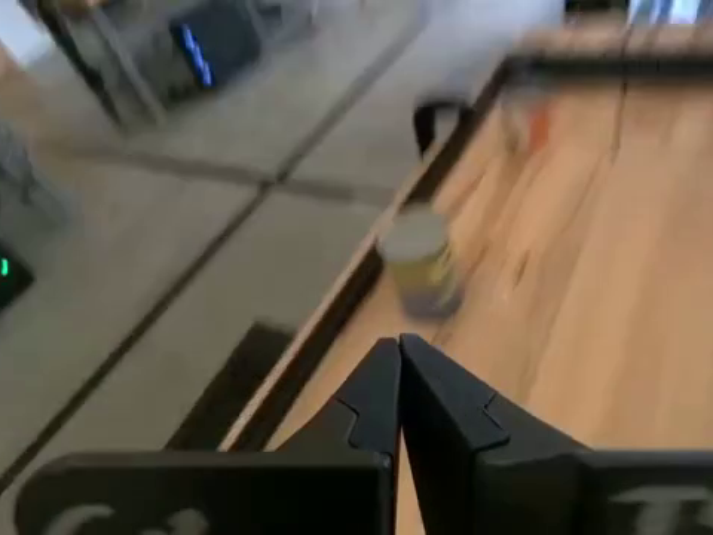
- I want to know how far the point at (290,225) is from the point at (464,189). (Unit: metres)
- approximately 1.54 m
- Range to the yellow-labelled can at (419,263)? (Unit: metres)
- approximately 0.43 m
- The point at (464,189) nearer to the lens than the point at (189,247)? Yes or no?
- yes
- Can you tell how far the point at (176,57) is from the camera? (Unit: metres)
- approximately 3.44 m
